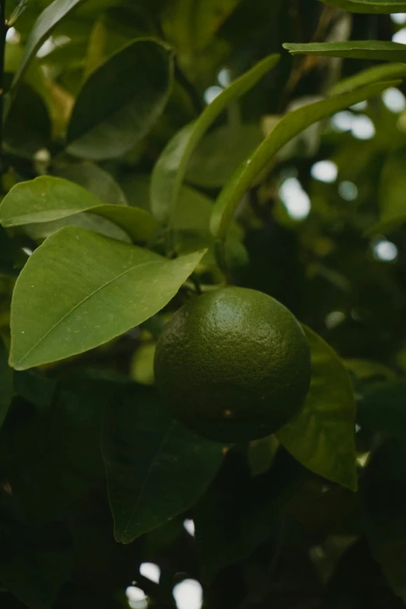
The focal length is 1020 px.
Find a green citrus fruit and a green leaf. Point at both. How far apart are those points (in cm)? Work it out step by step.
Green citrus fruit: pixel (233, 365), depth ≈ 39.4 cm
Green leaf: pixel (86, 295), depth ≈ 36.7 cm
Offset across the image ≈ 6.0 cm
Depth offset = 39.4 − 36.7 = 2.7 cm
Straight-line distance = √(offset across the image² + depth offset²) = √(6.0² + 2.7²) = 6.6 cm
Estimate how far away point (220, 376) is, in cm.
39.3
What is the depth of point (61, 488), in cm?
46.1
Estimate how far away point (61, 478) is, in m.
0.463
